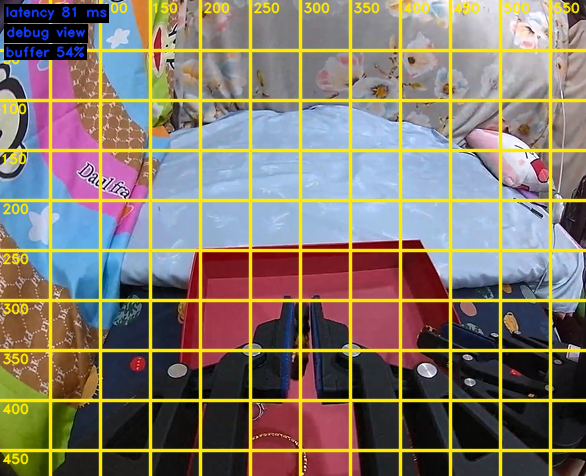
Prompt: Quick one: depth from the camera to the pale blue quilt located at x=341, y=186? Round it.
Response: Roughly 45 cm

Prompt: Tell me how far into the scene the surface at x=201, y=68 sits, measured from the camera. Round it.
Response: Roughly 73 cm

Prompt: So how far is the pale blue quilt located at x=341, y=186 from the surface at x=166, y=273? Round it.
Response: Roughly 33 cm

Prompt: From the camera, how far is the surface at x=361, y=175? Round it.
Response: Roughly 50 cm

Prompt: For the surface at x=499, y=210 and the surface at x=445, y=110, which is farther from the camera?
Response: The surface at x=445, y=110

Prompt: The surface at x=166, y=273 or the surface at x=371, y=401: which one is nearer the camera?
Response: The surface at x=371, y=401

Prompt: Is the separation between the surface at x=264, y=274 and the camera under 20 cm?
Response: No

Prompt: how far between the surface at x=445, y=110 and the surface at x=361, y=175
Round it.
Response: Roughly 72 cm

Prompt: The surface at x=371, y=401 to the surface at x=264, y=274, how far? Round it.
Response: Roughly 22 cm

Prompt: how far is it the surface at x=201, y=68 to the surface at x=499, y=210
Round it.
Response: Roughly 110 cm

